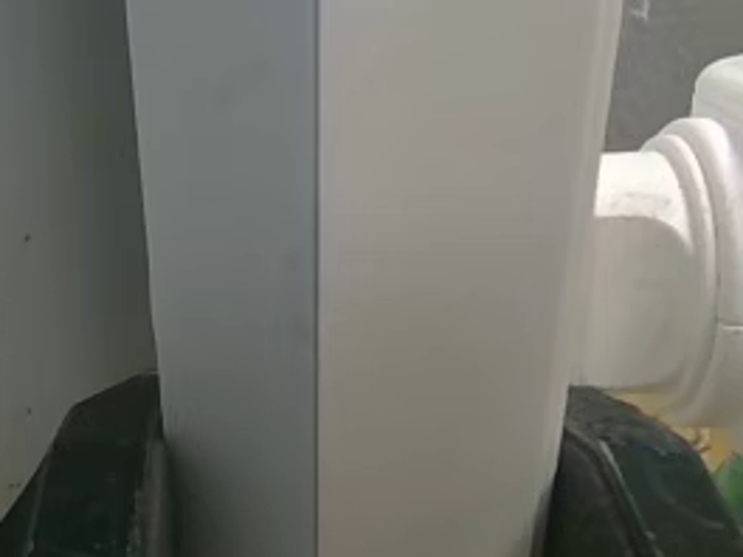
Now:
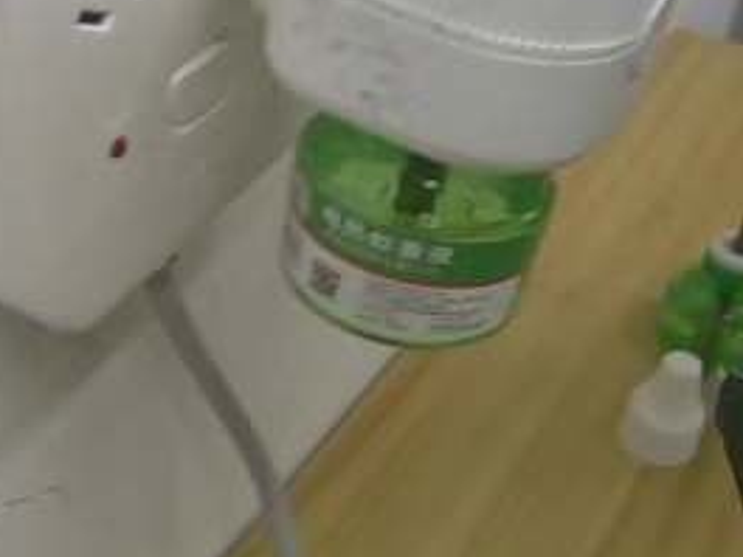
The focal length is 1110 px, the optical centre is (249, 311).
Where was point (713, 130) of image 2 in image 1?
hidden
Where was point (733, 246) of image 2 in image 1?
out of view
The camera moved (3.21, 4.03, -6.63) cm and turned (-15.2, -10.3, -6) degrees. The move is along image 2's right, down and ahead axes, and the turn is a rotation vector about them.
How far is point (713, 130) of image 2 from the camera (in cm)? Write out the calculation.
Same point in image 1: hidden, so can't triangulate
Depth by eye ≈ 55.9 cm
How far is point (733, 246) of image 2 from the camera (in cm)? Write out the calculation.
Same point in image 1: out of view, so can't triangulate
Depth by eye ≈ 40.6 cm
